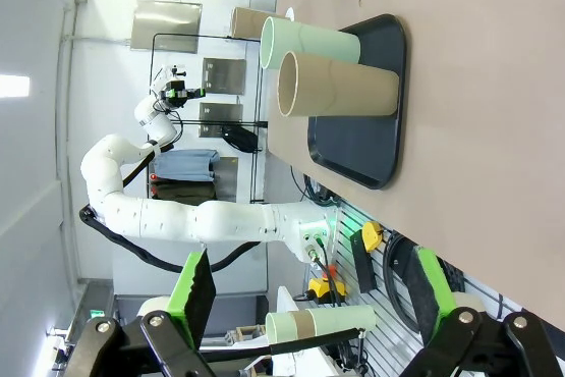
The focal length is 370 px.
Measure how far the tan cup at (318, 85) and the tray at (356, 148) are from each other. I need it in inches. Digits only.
8.1

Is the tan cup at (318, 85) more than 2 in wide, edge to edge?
Yes

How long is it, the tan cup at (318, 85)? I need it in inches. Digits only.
6.6

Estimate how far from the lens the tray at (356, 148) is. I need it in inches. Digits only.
24.4

